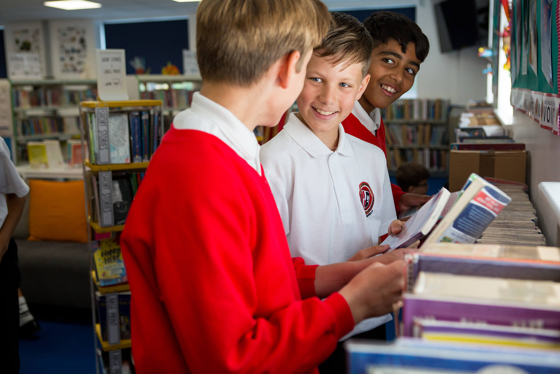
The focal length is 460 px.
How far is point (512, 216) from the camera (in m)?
1.279
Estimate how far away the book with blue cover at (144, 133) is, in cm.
254.1
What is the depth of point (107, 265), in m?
2.404
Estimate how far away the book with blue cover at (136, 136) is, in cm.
251.0
